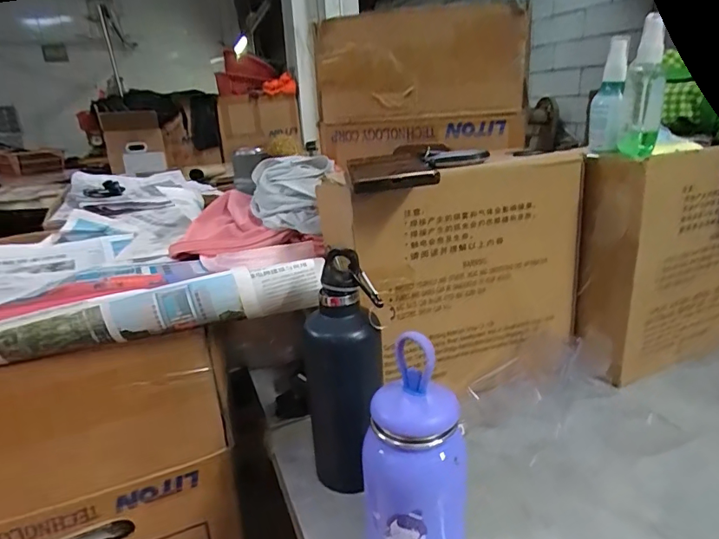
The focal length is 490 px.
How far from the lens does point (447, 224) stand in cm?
51.8

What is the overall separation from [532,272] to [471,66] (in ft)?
1.07

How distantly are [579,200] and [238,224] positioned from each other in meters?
0.44

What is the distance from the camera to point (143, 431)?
50.6cm

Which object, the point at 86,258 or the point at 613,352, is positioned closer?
the point at 613,352

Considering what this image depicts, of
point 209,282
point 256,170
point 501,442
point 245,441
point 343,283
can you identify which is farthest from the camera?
point 245,441

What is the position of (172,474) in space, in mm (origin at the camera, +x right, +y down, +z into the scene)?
(-202, 221, 526)

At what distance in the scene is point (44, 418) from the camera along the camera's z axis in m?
0.47

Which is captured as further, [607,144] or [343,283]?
[607,144]

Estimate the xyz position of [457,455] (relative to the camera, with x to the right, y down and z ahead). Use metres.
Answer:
(0.066, 0.125, 0.328)

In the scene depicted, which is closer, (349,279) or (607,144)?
(349,279)

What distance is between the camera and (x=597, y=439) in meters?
0.52

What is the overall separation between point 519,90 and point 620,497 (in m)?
0.55

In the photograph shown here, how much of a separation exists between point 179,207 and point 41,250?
264 millimetres

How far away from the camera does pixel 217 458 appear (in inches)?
21.40

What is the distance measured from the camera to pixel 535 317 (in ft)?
1.96

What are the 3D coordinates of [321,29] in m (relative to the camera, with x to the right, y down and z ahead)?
(-0.056, -0.349, 0.710)

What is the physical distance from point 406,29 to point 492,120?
18.7cm

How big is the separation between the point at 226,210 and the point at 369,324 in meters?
0.37

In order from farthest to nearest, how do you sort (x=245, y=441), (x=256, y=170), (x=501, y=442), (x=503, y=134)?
(x=245, y=441)
(x=503, y=134)
(x=256, y=170)
(x=501, y=442)

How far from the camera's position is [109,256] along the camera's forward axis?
792mm

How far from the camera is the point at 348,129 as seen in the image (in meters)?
0.77

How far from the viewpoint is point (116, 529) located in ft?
1.71
